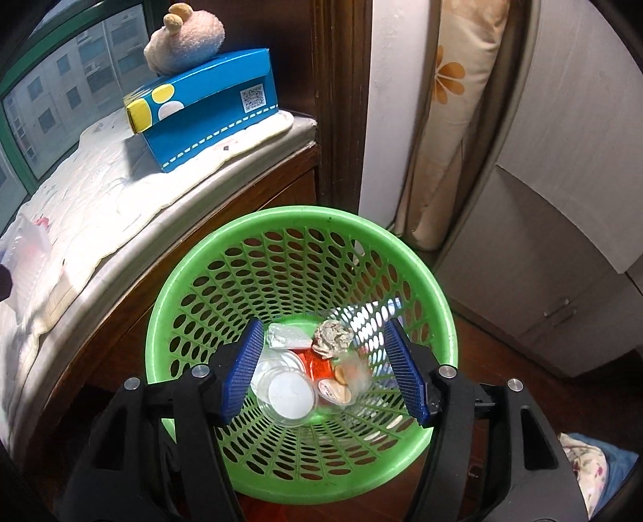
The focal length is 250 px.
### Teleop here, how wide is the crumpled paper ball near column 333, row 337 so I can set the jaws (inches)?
2.5 inches

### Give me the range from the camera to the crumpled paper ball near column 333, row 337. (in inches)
14.3 inches

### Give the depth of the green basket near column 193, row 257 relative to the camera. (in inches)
8.2 inches

